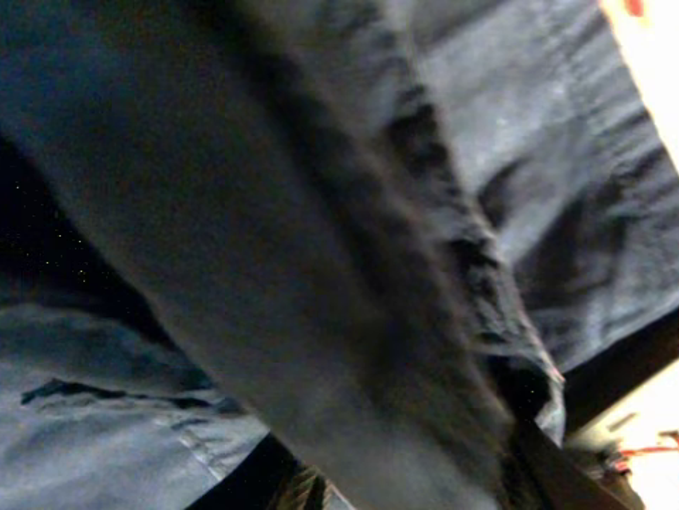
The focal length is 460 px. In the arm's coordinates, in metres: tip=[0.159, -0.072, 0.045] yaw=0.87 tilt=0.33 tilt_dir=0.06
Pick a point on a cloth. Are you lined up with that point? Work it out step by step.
Cloth: at (545, 135)
Where the gripper would land: (398, 411)
Error right in the picture ≈ 0.053 m
Error up in the picture ≈ 0.033 m
Picture right, in the arm's axes = (cos(yaw), sin(yaw)) = (cos(0.87), sin(0.87)) = (0.645, 0.764)
Picture up, in the arm's axes = (-sin(yaw), cos(yaw)) = (-0.764, 0.645)
Move = error right × picture right + error up × picture up = 0.053 × (0.645, 0.764) + 0.033 × (-0.764, 0.645) = (0.009, 0.062) m
Goal = tip + move = (0.159, -0.072) + (0.009, 0.062) = (0.168, -0.010) m
Distance to move = √(0.009² + 0.062²) = 0.063 m
Lined up (within 0.02 m)? 0.063 ≥ 0.02, so no
